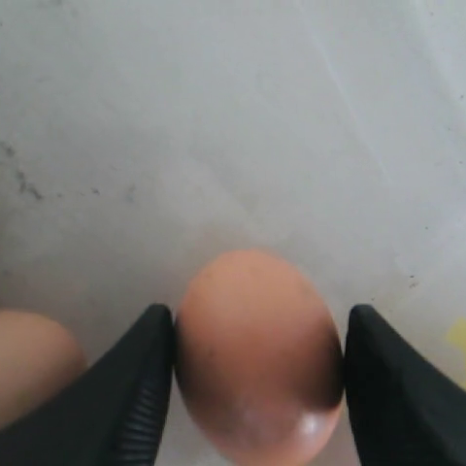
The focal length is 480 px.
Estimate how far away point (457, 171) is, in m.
0.170
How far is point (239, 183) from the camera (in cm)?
14.8
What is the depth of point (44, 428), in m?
0.069
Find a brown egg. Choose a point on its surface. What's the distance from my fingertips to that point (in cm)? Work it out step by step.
Where the fingertips would meet: pixel (261, 340), depth ≈ 12.0 cm
Brown egg: pixel (259, 358), depth ≈ 10.0 cm
Forward = object depth − fingertip depth = 10.0 − 12.0 = -2.0 cm
Right of the fingertips ≈ 0.0 cm
Down from the fingertips ≈ -0.1 cm
Straight-line distance = √(forward² + right² + down²) = √((-2.0)² + 0.0² + (-0.1)²) = 2.0 cm
